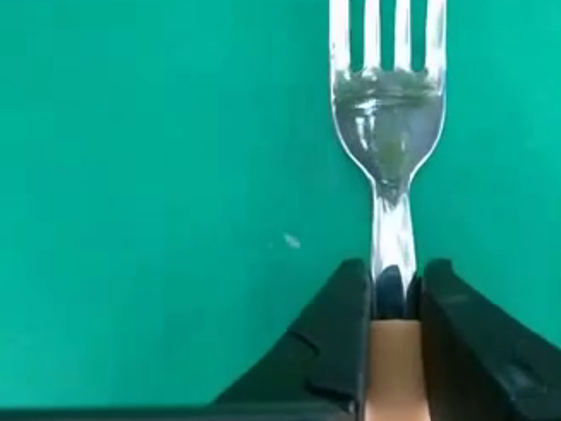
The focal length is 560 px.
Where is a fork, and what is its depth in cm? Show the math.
Pixel: (386, 100)
Edges: (331, 103), (443, 103)
Size in pixels = 443 − 331 = 112 px
Physical size ≈ 2.2 cm
Depth = focal length × physical size / size in pixels = 560 × 2.2 / 112 = 11.0 cm
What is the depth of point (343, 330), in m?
0.076
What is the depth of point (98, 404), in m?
0.125
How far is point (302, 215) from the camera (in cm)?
13.2
